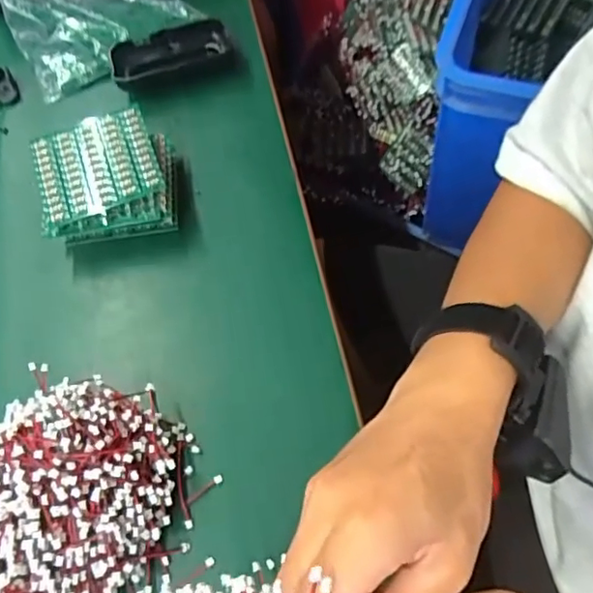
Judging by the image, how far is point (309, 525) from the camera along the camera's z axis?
24.6 centimetres

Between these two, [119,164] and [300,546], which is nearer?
[300,546]

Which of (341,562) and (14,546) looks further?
(14,546)

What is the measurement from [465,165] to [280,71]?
68.7 cm

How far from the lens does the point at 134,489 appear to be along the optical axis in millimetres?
331

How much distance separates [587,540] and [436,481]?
10.76 inches

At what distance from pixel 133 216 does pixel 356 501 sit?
0.273m

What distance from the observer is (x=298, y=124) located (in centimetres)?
86.5

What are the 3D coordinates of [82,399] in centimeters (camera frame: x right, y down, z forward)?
(-12.8, 6.1, 34.5)

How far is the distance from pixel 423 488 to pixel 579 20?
0.826 meters

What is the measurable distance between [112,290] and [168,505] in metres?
0.162

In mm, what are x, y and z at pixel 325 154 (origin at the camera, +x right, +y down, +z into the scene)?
(46, -225, 881)

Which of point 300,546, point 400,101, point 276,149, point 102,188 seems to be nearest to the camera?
point 300,546

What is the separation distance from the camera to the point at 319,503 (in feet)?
0.799

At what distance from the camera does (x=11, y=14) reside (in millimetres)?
520

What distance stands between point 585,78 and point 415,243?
572mm

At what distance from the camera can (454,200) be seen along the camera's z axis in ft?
2.550

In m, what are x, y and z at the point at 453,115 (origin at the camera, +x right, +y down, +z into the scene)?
(0.175, -0.203, 0.624)

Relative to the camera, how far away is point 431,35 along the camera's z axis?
800 mm

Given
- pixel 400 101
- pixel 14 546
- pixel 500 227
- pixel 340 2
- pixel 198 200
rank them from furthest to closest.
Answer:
pixel 340 2, pixel 400 101, pixel 198 200, pixel 500 227, pixel 14 546

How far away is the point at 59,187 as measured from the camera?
413 millimetres

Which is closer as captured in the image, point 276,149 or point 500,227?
point 500,227

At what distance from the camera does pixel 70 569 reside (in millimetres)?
314
